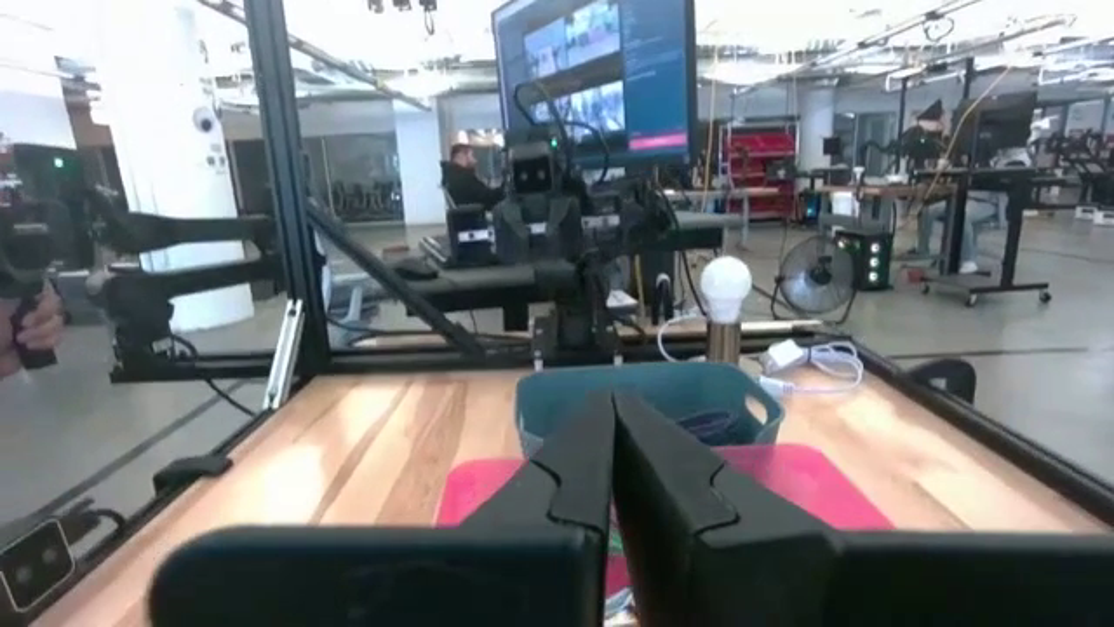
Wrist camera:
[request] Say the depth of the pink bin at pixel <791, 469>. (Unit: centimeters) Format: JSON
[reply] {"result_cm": 38.4}
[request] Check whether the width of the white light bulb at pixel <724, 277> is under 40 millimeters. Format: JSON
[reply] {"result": false}
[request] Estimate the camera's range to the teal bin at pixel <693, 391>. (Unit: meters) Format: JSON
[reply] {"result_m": 0.512}
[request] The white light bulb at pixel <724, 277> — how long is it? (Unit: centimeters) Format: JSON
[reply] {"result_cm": 7.6}
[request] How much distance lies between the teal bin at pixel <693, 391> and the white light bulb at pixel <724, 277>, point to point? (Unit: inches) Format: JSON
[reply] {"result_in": 7.1}
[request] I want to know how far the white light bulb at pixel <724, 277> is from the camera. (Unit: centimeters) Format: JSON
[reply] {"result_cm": 63.9}
